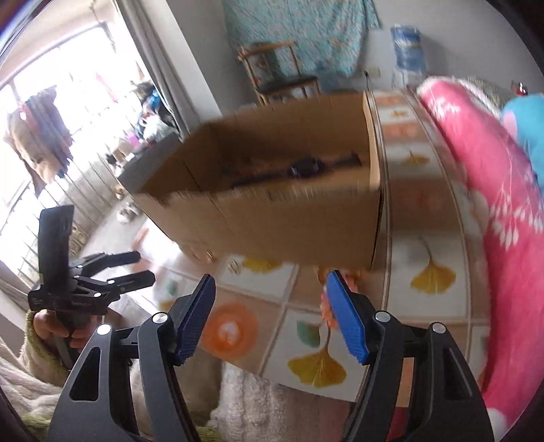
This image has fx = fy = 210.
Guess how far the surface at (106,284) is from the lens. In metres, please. About 0.153 m.
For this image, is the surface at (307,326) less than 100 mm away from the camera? Nope
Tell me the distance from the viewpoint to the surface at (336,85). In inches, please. It's roughly 56.5 in from the lens.
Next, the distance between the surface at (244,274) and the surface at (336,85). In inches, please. Estimated: 71.9 in.
